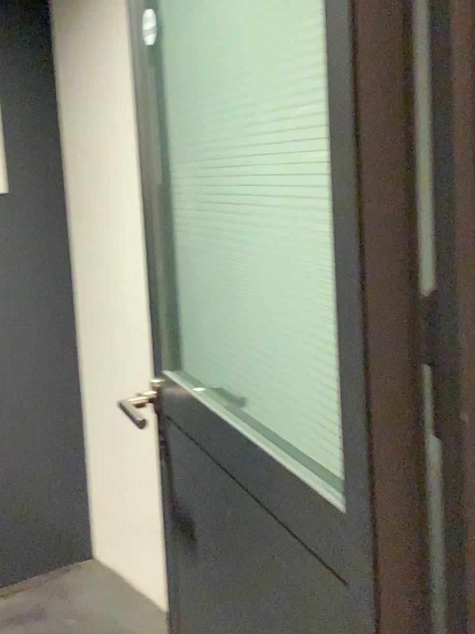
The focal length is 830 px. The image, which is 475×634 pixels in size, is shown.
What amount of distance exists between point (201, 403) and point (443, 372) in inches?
23.9

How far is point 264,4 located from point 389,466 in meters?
0.54

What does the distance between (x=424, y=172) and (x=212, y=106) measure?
1.54ft

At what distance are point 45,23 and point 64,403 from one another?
1.37 meters

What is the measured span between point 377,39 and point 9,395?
2465mm

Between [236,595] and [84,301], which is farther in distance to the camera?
[84,301]

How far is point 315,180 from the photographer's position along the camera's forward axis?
0.89m

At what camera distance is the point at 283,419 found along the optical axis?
1.06 meters

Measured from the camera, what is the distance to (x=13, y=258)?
2948mm

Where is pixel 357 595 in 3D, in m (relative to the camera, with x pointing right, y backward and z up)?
(0.13, -0.90, -0.29)

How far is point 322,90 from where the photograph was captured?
2.75 ft

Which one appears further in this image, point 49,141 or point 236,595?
point 49,141

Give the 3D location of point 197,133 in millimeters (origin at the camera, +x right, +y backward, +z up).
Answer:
(-59, -1224, 272)

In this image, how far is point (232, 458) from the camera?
47.4 inches

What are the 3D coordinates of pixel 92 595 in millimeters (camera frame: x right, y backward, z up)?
(-495, -2917, -945)

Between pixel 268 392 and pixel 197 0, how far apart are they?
1.86 ft

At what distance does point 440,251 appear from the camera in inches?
30.0

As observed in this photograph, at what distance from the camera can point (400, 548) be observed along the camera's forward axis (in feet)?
2.89

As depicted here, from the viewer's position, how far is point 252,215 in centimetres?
106

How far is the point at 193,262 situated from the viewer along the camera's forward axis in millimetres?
1310
